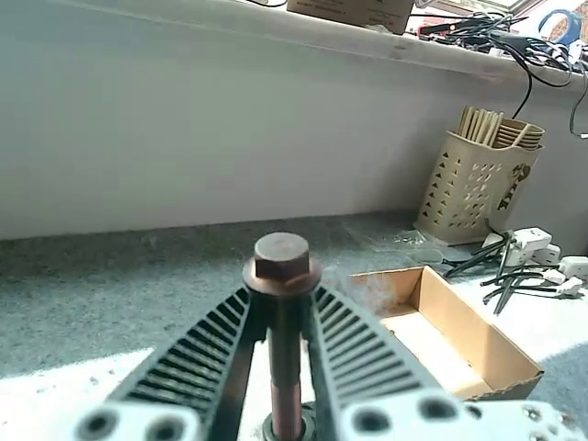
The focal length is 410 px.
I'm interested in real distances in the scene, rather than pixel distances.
Straight-line distance, point <393, 375> to point <260, 138>: 18 inches.
The estimated depth of point <177, 367> from the camera is 3 inches.
Taking depth into account, point <27, 374> and point <413, 15> are 26 inches apart.
The estimated depth of point <413, 15> from the camera is 25 inches.
When point <393, 375> and point <407, 222> are compared by distance to the camera, the closer is point <393, 375>.
distance from point <407, 222> to point <348, 153> is roughly 6 inches
